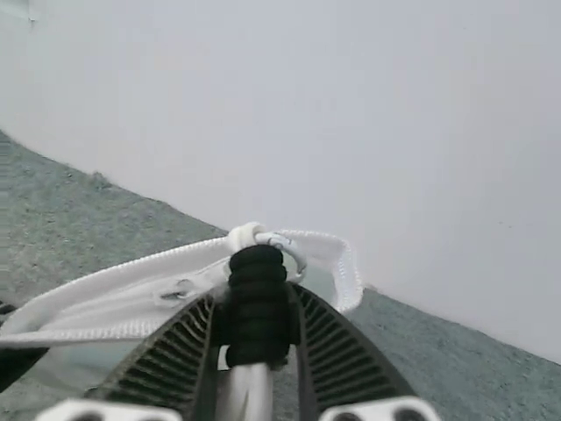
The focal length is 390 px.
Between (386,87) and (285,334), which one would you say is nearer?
(285,334)

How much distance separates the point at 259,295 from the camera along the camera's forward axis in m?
0.118

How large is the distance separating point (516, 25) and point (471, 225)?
0.605ft

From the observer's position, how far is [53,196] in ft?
1.669

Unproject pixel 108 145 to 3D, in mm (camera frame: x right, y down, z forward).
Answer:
(-231, -85, 510)

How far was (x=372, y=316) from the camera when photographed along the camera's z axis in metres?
0.435

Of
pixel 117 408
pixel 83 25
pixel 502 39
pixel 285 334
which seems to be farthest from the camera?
pixel 83 25

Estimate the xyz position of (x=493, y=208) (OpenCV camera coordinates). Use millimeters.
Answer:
(201, -3, 387)

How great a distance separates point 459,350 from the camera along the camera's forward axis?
1.363 ft

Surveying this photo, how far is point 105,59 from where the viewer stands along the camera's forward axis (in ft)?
1.531

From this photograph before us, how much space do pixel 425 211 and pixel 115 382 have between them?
378mm

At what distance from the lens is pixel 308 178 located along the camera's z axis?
0.444m

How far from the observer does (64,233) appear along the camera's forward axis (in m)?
0.452

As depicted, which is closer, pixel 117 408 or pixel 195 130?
pixel 117 408

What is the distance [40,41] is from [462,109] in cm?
49.5

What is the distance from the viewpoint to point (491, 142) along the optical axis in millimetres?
368

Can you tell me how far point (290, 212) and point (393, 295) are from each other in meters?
0.153

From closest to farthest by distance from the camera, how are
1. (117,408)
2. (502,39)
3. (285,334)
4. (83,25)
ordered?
(117,408)
(285,334)
(502,39)
(83,25)

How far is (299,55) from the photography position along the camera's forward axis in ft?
1.315

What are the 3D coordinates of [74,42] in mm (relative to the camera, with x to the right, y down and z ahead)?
(-254, -201, 472)

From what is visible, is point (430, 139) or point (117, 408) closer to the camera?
point (117, 408)

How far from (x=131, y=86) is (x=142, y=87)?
0.016m

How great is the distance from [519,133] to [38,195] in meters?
0.548
